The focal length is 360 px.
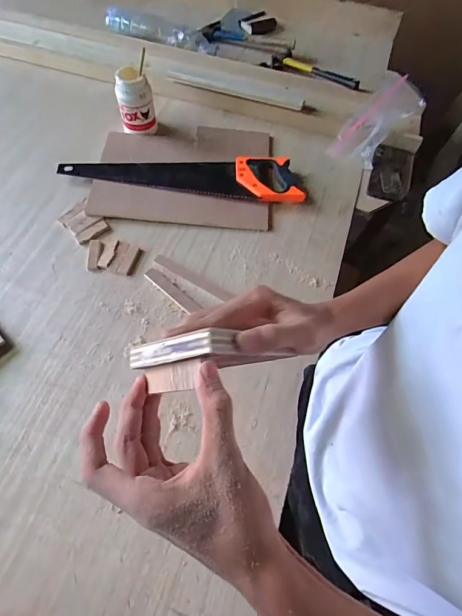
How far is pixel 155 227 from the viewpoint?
747 millimetres

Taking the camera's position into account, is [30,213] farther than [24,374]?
Yes

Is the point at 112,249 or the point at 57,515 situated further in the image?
the point at 112,249

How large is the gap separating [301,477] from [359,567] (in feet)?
0.43

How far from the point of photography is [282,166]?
801mm

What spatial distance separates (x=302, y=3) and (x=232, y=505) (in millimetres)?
1296

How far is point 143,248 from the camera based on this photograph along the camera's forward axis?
0.72 metres

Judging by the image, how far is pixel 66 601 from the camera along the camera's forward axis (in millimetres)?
464

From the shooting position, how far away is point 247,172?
788 millimetres

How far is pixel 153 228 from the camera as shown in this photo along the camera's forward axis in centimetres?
74.5

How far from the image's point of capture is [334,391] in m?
0.45

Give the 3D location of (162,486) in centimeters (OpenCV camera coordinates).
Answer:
(-4.3, 11.1, 22.6)

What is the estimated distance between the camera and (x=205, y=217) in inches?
29.71

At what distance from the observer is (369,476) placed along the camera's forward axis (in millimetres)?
380

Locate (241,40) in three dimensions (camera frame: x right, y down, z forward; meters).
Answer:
(0.029, -0.763, 1.038)

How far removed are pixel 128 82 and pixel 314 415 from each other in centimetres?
75.3

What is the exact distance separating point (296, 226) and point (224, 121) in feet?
1.16

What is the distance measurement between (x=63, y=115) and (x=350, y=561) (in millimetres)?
1039

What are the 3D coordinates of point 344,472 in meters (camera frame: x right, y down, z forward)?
(0.128, 0.185, 0.411)

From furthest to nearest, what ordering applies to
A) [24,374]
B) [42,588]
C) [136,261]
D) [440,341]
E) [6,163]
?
[6,163] → [136,261] → [24,374] → [42,588] → [440,341]

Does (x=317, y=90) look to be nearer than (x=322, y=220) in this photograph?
No

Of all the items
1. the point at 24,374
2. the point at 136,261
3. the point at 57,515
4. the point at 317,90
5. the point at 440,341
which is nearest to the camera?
the point at 440,341

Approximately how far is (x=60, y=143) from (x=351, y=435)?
864mm
